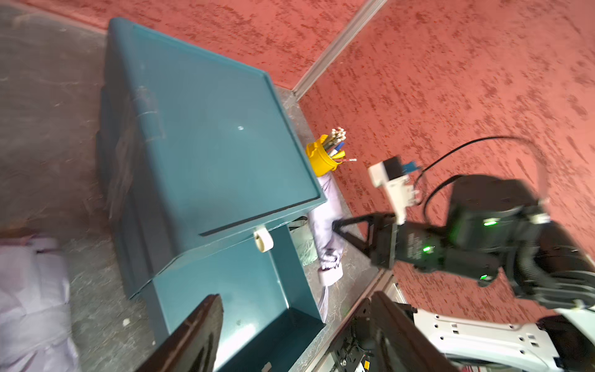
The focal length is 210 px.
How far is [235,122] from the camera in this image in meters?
0.226

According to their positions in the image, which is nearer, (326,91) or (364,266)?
(364,266)

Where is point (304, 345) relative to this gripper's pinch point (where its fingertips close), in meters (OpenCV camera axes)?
(0.012, 0.144, 0.175)

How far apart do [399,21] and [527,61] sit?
0.338 metres

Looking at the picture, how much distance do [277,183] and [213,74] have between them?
0.134 m

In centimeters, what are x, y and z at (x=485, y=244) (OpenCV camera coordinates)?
(19.7, 5.7, 21.5)

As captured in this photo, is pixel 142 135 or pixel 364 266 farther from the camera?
pixel 364 266

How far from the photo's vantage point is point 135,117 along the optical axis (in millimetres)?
157

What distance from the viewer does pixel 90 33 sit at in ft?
1.297

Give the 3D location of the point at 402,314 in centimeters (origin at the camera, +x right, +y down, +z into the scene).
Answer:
(4.0, 4.5, 7.8)

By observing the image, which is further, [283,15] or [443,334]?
[283,15]

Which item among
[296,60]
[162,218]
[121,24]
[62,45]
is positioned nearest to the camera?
[162,218]

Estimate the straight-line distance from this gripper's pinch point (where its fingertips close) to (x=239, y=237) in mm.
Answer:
124

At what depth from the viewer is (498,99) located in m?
0.527

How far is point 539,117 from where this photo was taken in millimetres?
488

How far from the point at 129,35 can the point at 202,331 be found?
0.747ft

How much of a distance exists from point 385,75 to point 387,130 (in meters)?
0.168

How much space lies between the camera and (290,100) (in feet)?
2.639

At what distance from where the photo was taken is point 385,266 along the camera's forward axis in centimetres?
27.9

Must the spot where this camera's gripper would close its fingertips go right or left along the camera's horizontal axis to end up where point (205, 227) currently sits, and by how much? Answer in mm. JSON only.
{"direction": "left", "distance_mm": 66}

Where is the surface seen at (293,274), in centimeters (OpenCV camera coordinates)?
(-0.3, 13.3, 33.1)

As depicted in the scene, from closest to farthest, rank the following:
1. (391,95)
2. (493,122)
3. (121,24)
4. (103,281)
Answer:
(121,24) → (103,281) → (493,122) → (391,95)

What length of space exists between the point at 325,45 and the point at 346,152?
375mm

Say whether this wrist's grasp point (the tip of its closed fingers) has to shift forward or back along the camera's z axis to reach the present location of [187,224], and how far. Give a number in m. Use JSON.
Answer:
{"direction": "forward", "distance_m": 0.051}

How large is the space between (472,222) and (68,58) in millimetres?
625

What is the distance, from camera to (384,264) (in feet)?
0.919

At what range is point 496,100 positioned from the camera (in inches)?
20.89
